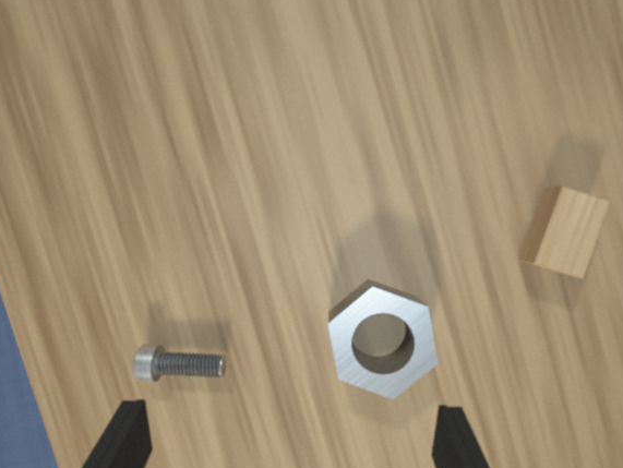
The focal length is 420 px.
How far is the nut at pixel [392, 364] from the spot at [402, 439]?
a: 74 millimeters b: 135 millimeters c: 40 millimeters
c
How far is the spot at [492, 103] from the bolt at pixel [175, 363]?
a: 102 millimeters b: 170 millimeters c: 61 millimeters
b
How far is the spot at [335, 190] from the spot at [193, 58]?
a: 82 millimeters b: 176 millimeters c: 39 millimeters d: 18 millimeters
a
